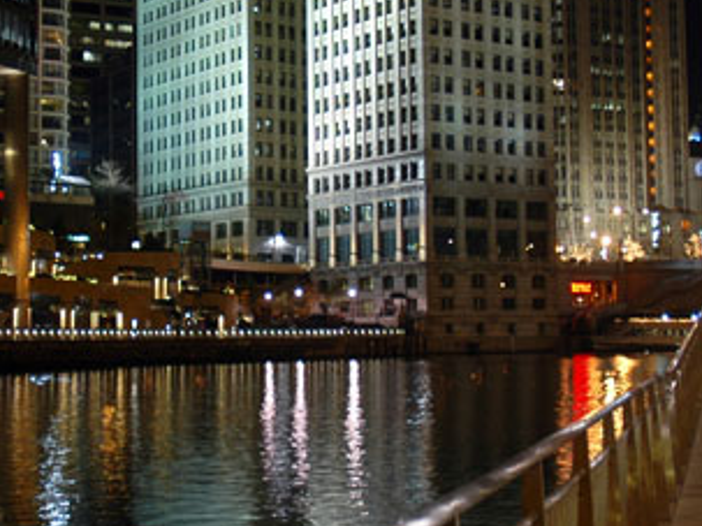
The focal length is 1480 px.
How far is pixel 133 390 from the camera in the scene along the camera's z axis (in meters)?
71.7

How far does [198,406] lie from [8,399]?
9397mm

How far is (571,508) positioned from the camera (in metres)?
8.73

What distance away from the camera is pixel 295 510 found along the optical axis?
86.6 ft

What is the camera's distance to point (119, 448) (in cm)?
3840

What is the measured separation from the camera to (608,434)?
11507mm

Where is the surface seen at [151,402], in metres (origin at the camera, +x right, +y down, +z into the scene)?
(-8.29, 5.77, 61.27)

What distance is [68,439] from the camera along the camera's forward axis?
4110 cm

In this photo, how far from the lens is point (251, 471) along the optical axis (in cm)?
3300

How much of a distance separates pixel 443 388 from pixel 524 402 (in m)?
14.9

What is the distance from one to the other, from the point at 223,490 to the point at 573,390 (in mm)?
46505

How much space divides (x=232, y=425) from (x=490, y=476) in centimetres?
4200

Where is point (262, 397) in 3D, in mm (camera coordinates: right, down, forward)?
(-3966, 6000, 66279)

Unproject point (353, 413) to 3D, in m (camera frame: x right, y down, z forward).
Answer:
(0.05, 5.51, 54.59)

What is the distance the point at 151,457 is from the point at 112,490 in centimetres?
711

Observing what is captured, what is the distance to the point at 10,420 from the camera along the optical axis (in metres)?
48.7

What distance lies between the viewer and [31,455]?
36.1 meters
